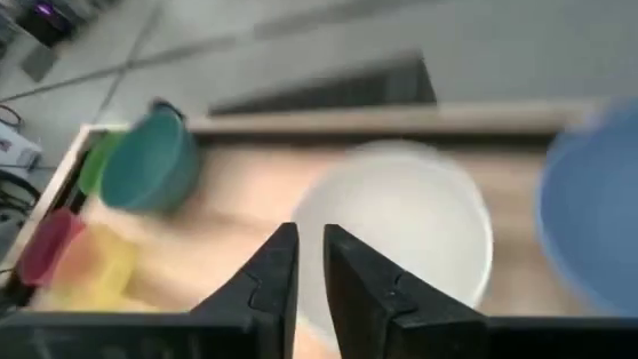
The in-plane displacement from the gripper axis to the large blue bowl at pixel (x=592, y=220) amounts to 207 millimeters to the right and 61 millimeters down.
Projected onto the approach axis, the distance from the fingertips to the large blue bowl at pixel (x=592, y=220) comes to 131 millimeters.
